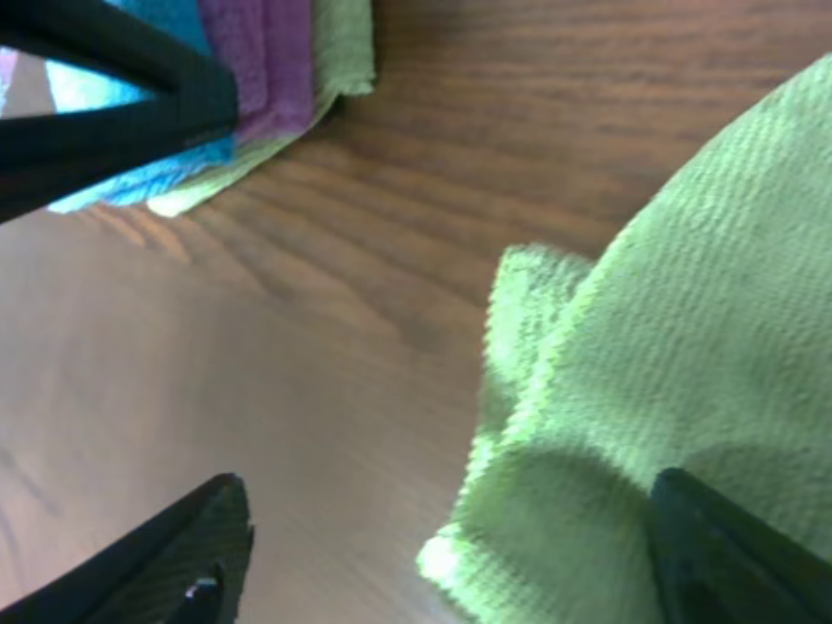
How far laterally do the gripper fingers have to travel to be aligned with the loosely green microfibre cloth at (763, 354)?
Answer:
right 5.1 centimeters
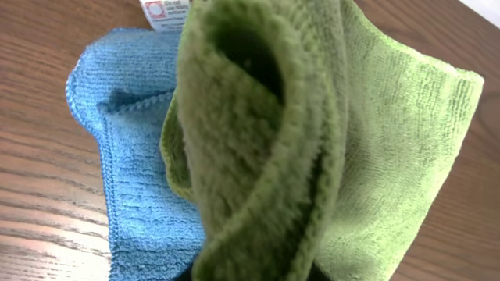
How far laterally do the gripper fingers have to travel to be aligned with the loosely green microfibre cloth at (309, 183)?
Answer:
right 1.6 centimeters
